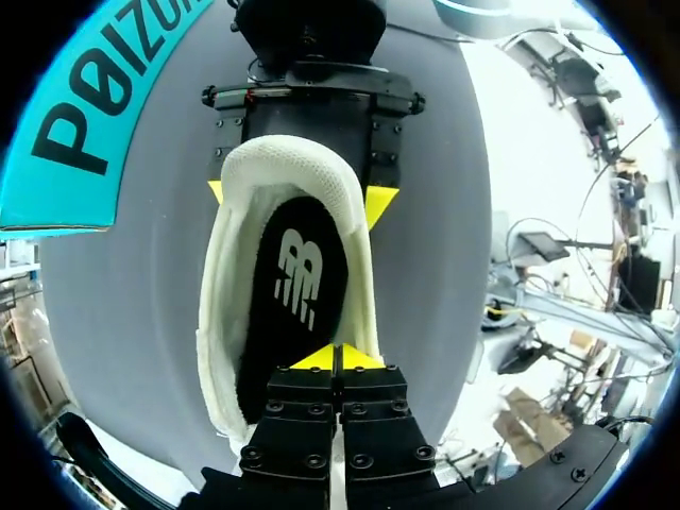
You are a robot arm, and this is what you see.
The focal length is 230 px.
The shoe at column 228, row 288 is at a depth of 97 mm.
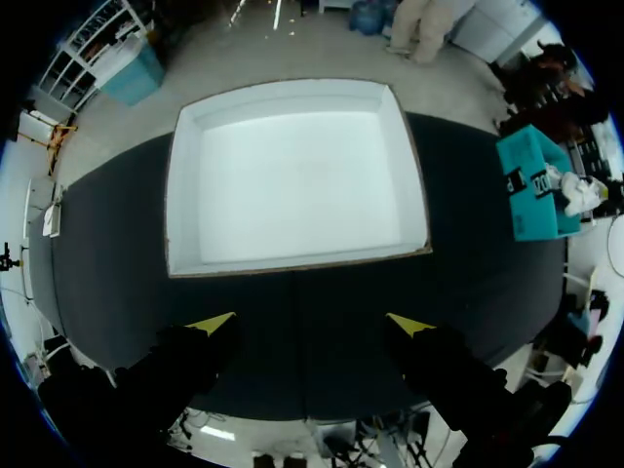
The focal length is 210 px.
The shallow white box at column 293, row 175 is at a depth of 353 mm.
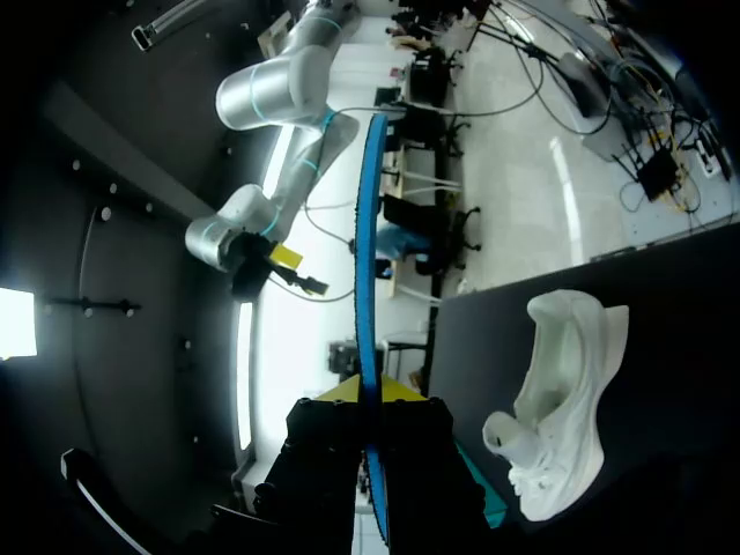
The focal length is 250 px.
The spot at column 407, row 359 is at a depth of 3044 mm.
